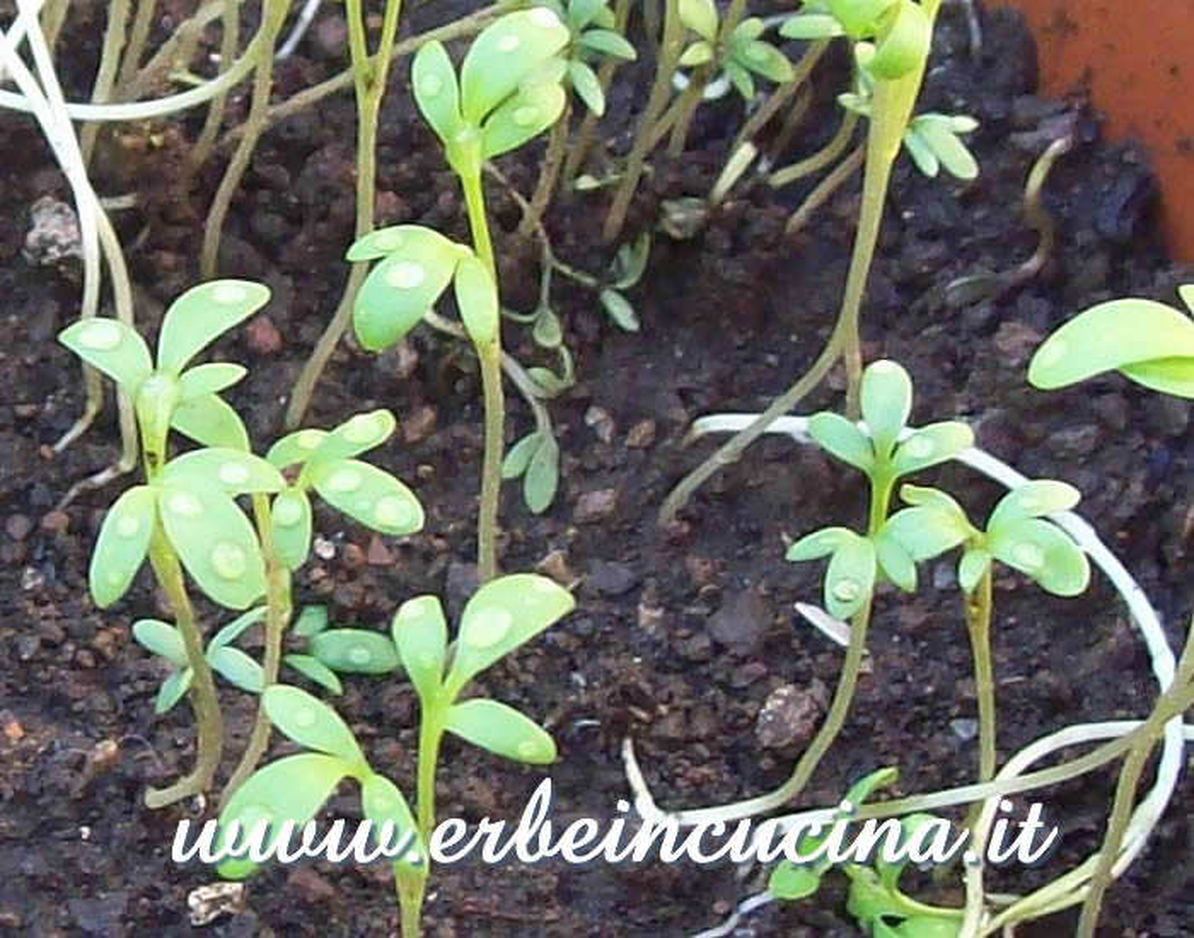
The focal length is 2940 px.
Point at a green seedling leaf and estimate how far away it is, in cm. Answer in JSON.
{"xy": [278, 800], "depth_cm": 19.2}
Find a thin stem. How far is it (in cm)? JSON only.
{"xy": [200, 677], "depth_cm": 22.9}
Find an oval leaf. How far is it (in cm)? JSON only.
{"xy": [121, 544], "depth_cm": 20.0}
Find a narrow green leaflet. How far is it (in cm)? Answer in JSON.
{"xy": [214, 543], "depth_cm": 19.7}
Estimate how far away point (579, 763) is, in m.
0.25
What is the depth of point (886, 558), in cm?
21.6
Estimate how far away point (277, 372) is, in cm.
27.4
